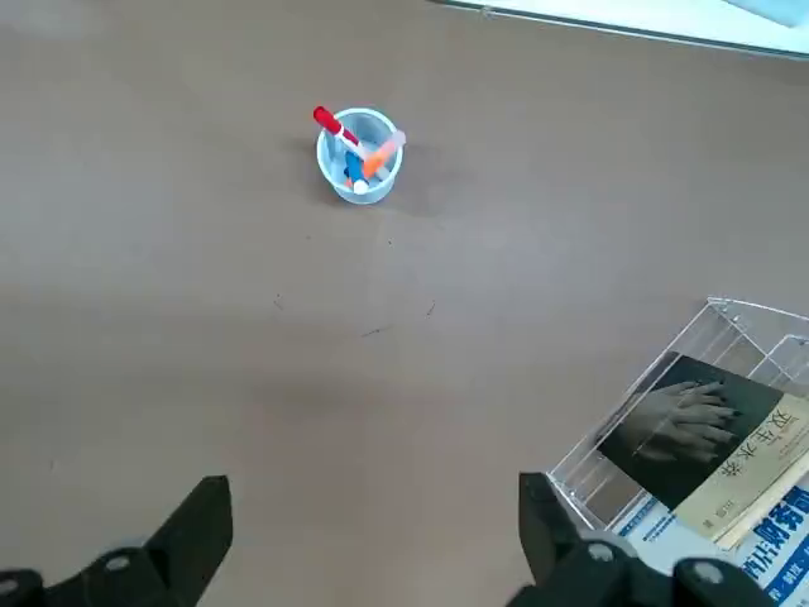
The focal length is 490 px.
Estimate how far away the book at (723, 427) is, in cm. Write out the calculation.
Real size ≈ 15.8 cm
Edges: (661, 500), (761, 384)
Size in the image = √((761 - 661)² + (500 - 384)²) = 153 px
Distance = focal length · real size / size in the image = 490 · 15.8 / 153 = 50.6 cm
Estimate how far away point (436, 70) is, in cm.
60.9
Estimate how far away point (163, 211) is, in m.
0.608
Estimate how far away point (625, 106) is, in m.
0.617
